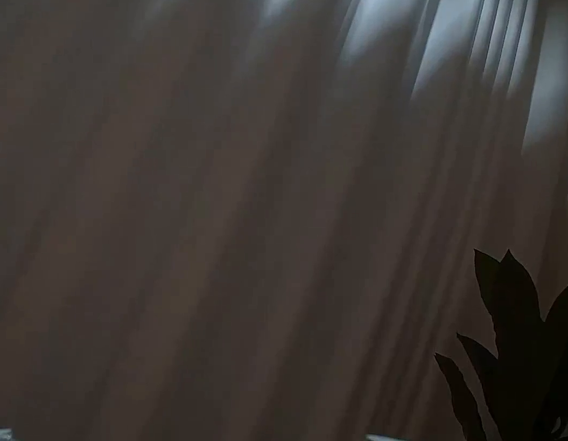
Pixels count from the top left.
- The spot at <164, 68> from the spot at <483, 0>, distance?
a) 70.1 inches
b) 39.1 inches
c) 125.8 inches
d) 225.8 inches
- b)
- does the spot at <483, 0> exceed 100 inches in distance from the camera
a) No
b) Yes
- a)
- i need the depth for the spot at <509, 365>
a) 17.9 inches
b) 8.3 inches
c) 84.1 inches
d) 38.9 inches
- d)
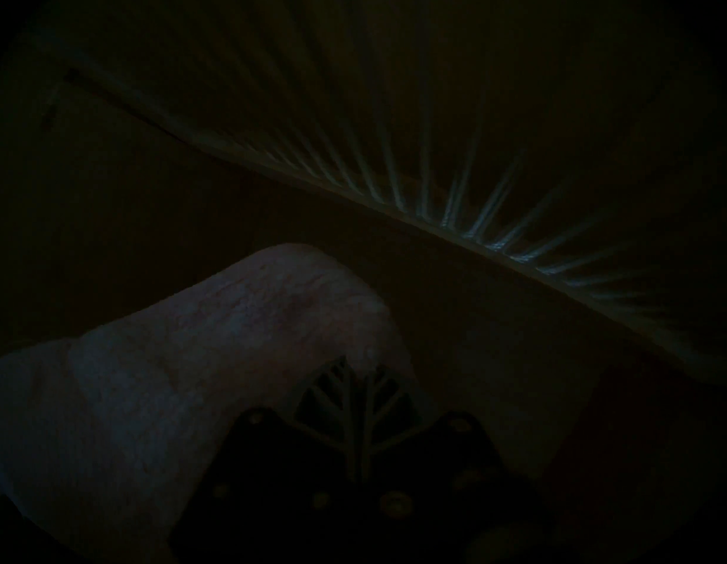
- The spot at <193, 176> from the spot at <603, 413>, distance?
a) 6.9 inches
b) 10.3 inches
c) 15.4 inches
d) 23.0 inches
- c)
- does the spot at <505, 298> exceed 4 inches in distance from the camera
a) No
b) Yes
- b)
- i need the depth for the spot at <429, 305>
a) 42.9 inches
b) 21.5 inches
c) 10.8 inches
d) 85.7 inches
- c)
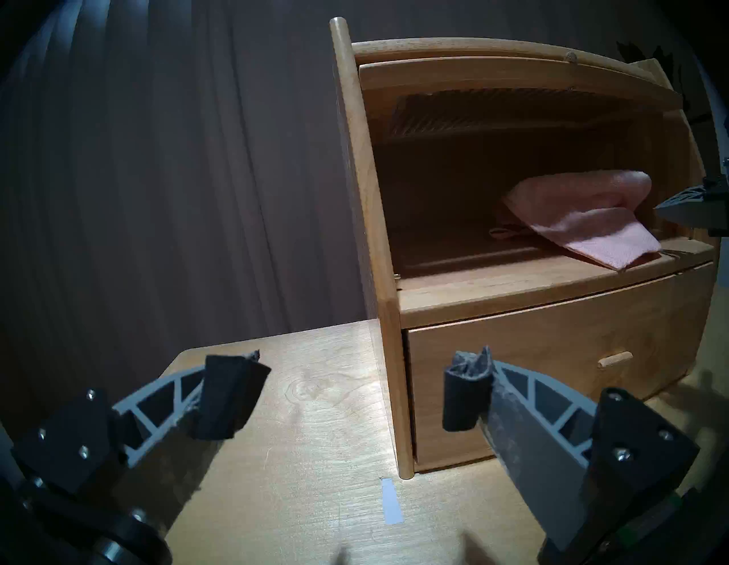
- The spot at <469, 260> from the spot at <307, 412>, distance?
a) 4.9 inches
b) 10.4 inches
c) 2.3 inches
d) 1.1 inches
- b)
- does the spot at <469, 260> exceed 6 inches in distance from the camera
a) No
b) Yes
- b)
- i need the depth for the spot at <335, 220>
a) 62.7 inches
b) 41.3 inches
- b)
